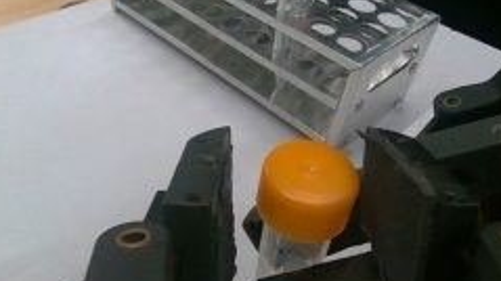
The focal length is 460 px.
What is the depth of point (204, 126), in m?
0.306
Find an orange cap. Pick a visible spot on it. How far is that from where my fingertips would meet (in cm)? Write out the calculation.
Where the fingertips would meet: pixel (292, 185), depth ≈ 11.2 cm
Orange cap: pixel (309, 187), depth ≈ 9.1 cm
Ahead = object depth - fingertip depth = 9.1 - 11.2 = -2.1 cm
Right of the fingertips ≈ 0.1 cm
Down from the fingertips ≈ -0.1 cm
Total distance = sqrt(ahead^2 + right^2 + down^2) = sqrt((-2.1)^2 + 0.1^2 + (-0.1)^2) = 2.1 cm
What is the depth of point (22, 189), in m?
0.250
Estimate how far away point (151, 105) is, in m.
0.315
